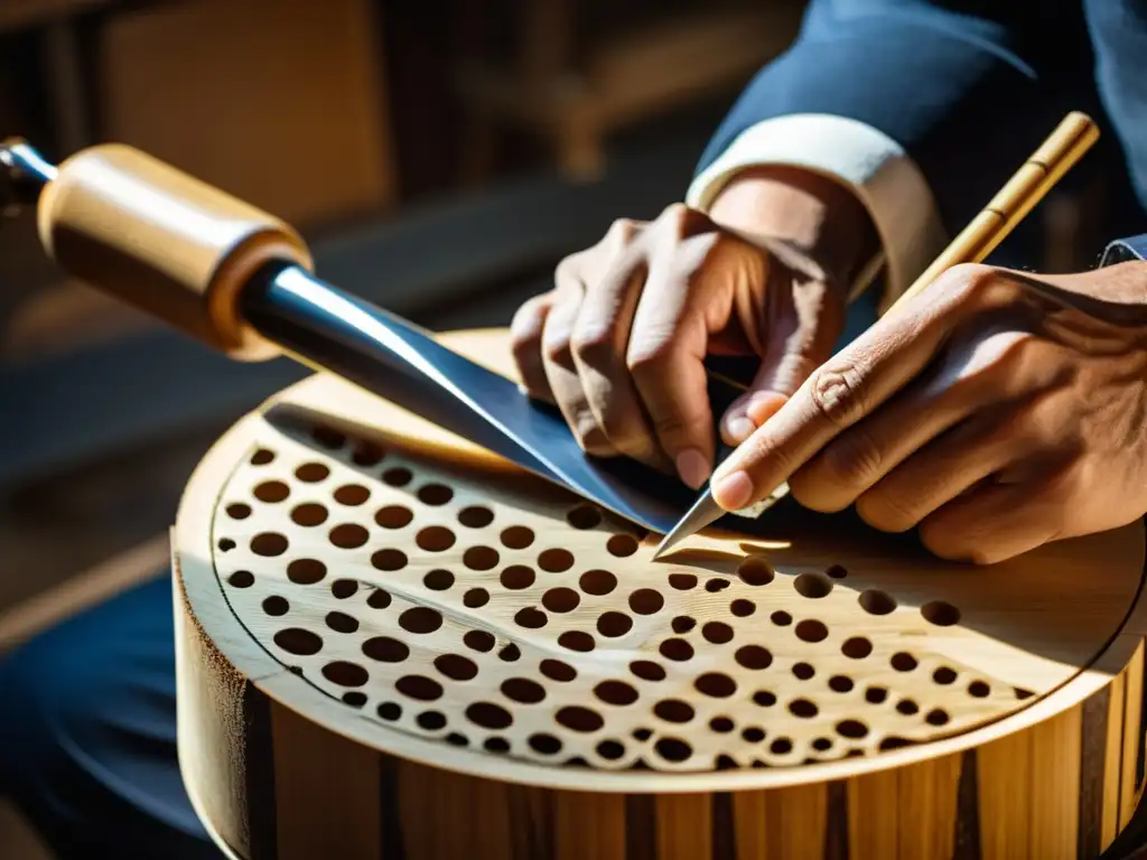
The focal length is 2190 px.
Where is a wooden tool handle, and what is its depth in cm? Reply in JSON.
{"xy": [164, 243], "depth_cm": 70.7}
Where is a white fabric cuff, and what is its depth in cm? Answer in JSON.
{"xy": [851, 169], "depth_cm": 72.3}
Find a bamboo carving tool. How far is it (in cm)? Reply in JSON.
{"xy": [953, 255], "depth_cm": 62.8}
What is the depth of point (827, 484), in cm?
60.5
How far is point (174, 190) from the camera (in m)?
0.719
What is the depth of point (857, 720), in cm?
55.8
